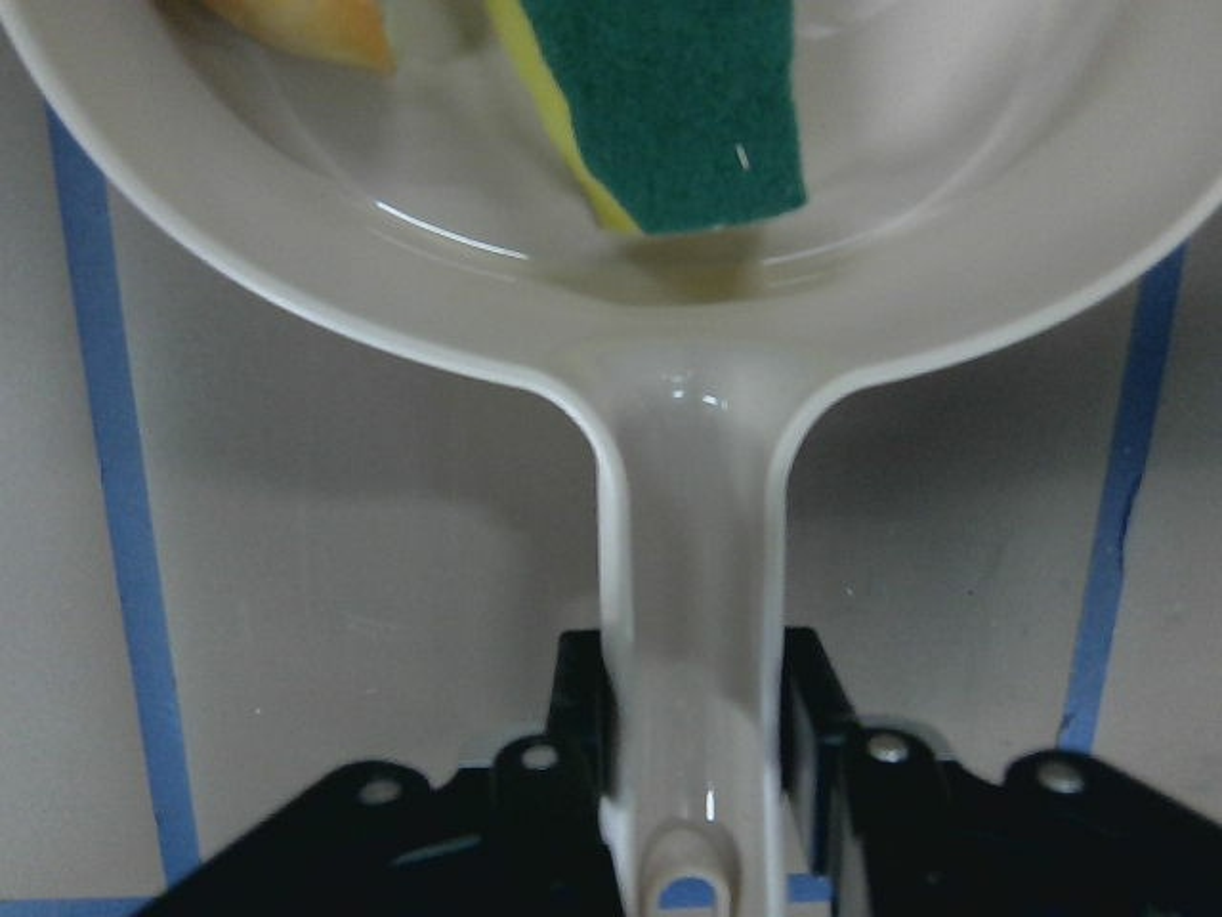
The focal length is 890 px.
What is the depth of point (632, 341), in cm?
15.4
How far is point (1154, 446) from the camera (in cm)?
21.9
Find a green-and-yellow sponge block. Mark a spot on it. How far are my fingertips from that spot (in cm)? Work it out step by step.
Where the fingertips would meet: pixel (690, 673), depth ≈ 15.9 cm
Green-and-yellow sponge block: pixel (667, 96), depth ≈ 16.8 cm
Forward = object depth - fingertip depth = 16.8 - 15.9 = 0.9 cm
Right of the fingertips ≈ -0.4 cm
Down from the fingertips ≈ -10.6 cm
Total distance = √(forward² + right² + down²) = √(0.9² + (-0.4)² + (-10.6)²) = 10.6 cm
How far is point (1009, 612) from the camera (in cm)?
22.9
